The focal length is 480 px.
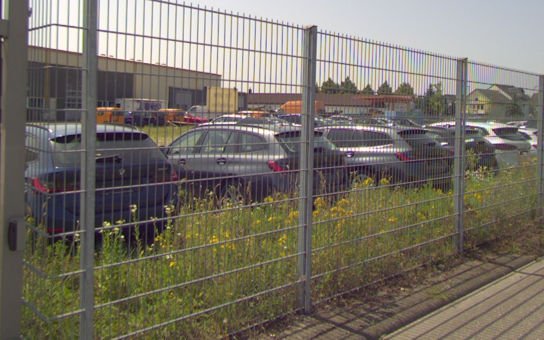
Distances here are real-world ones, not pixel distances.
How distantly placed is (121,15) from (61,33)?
1.09ft

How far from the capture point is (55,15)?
7.53 feet

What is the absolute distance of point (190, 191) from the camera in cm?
778

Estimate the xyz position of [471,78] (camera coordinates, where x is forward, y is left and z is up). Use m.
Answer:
(5.30, -2.17, 0.97)

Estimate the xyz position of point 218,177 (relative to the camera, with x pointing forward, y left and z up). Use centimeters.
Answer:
(721, 81, -11)

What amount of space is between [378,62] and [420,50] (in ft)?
2.43

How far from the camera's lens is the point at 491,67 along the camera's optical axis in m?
5.77

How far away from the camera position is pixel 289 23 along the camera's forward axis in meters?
3.22

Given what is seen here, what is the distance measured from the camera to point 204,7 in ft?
9.10

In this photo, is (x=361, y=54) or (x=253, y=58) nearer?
(x=253, y=58)

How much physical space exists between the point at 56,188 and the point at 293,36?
8.94 ft

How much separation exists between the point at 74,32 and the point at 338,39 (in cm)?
208

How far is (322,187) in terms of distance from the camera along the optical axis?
263 inches

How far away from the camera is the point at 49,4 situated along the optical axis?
2.34 meters

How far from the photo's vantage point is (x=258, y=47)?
3.15m

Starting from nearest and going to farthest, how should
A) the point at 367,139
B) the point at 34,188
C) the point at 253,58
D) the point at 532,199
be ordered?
1. the point at 253,58
2. the point at 367,139
3. the point at 34,188
4. the point at 532,199

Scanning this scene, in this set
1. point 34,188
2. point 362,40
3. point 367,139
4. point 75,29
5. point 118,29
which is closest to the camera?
point 75,29

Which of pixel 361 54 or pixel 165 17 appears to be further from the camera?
pixel 361 54

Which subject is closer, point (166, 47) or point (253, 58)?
point (166, 47)

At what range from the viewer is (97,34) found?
7.80ft

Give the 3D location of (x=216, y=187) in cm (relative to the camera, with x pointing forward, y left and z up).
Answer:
(739, 85, -26)

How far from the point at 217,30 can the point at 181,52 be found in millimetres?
302

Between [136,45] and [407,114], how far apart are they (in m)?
2.83
